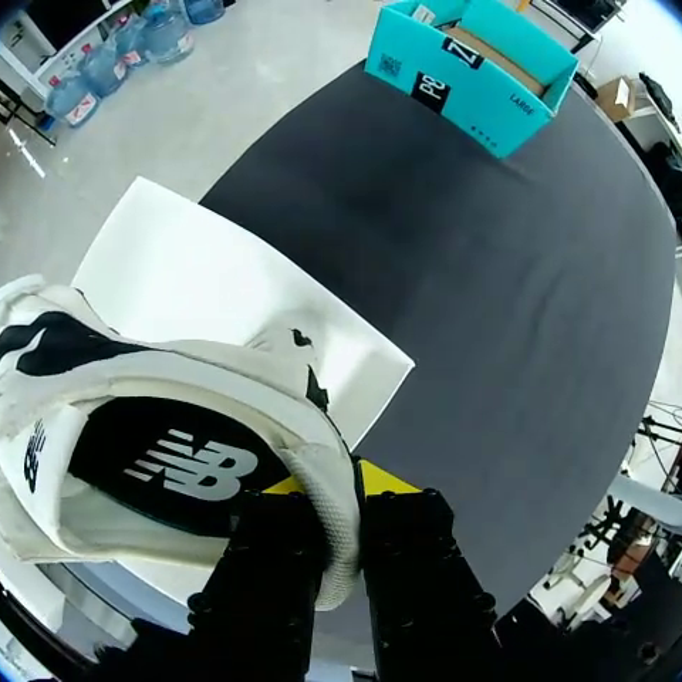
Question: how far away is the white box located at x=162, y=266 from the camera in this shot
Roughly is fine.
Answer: 0.20 meters

